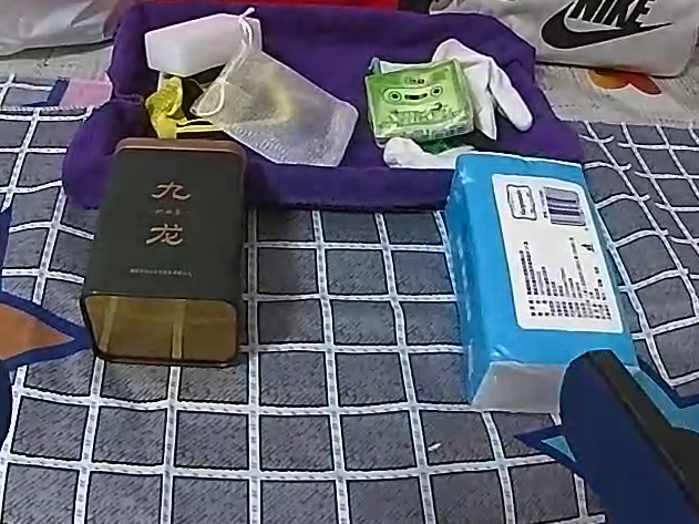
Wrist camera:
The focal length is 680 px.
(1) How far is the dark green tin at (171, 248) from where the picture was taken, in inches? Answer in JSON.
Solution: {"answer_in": 13.4}
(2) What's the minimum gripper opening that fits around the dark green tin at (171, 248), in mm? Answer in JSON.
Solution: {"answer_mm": 80}
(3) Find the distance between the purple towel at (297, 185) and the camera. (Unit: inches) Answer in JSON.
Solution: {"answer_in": 17.2}
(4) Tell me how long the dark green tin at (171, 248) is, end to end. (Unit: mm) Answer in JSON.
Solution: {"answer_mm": 132}
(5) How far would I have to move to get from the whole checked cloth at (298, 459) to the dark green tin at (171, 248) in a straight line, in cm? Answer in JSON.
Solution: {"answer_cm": 12.5}
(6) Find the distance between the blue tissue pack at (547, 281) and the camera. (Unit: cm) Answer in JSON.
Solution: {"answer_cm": 34.7}
